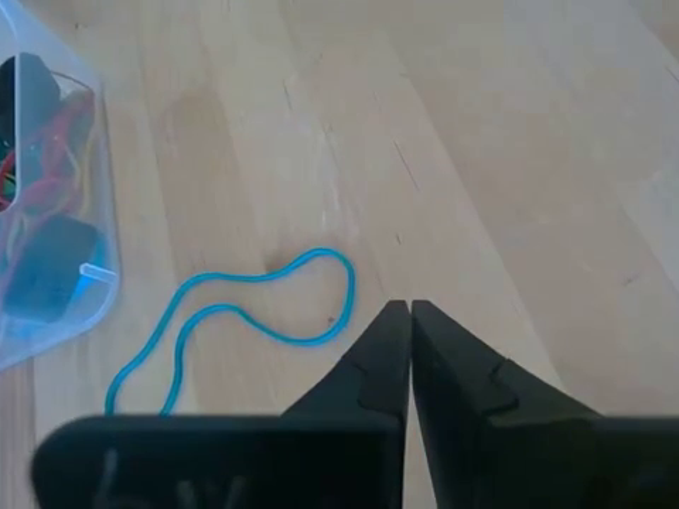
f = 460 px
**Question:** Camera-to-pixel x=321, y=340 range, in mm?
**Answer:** 187 millimeters

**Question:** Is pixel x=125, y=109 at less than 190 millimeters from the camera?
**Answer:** No

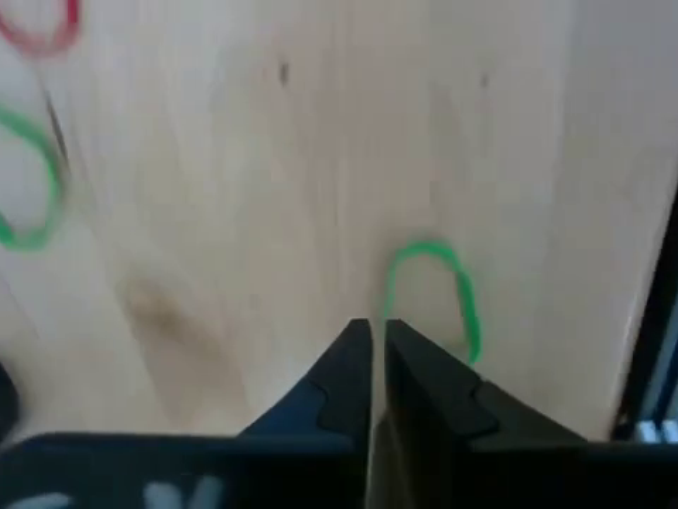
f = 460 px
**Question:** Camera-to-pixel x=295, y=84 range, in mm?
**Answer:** 155 millimeters

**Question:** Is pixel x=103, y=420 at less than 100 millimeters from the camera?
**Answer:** No

